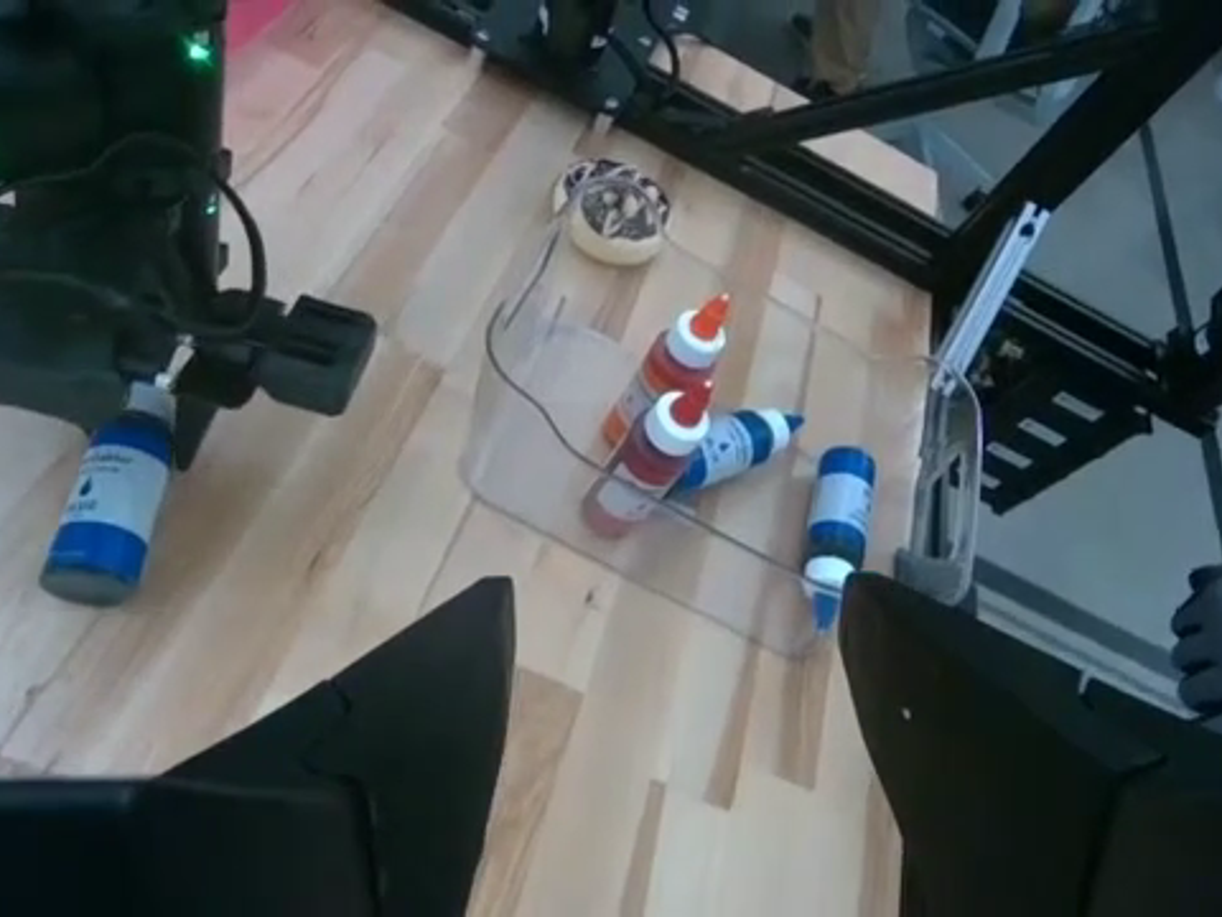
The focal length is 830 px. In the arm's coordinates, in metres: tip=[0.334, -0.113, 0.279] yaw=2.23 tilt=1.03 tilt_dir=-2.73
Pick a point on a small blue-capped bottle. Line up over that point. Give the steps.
Small blue-capped bottle: pixel (843, 497)
Spot straight below the gripper: (375, 914)
Gap right in the picture: about 0.227 m
Gap up in the picture: about 0.223 m
Picture right, in the arm's axes = (cos(yaw), sin(yaw)) = (cos(2.23), sin(2.23)) = (-0.612, 0.790)
Picture up, in the arm's axes = (-sin(yaw), cos(yaw)) = (-0.790, -0.612)
Move = gap right * picture right + gap up * picture up = 0.227 * (-0.612, 0.790) + 0.223 * (-0.790, -0.612) = (-0.315, 0.043) m
Target = tip + move = (0.334, -0.113) + (-0.315, 0.043) = (0.019, -0.070) m
Distance to move = sqrt((-0.315)^2 + 0.043^2) = 0.318 m
Already lined up (within 0.02 m)? 0.318 >= 0.02, so no
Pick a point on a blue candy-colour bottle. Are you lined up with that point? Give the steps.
Blue candy-colour bottle: pixel (108, 520)
Spot straight below the gripper: (375, 914)
Gap right in the picture: about -0.133 m
Gap up in the picture: about 0.129 m
Picture right, in the arm's axes = (cos(yaw), sin(yaw)) = (cos(2.23), sin(2.23)) = (-0.612, 0.790)
Picture up, in the arm's axes = (-sin(yaw), cos(yaw)) = (-0.790, -0.612)
Move = gap right * picture right + gap up * picture up = -0.133 * (-0.612, 0.790) + 0.129 * (-0.790, -0.612) = (-0.021, -0.184) m
Target = tip + move = (0.334, -0.113) + (-0.021, -0.184) = (0.313, -0.297) m
Distance to move = sqrt((-0.021)^2 + (-0.184)^2) = 0.185 m
Lined up (within 0.02 m)? 0.185 >= 0.02, so no
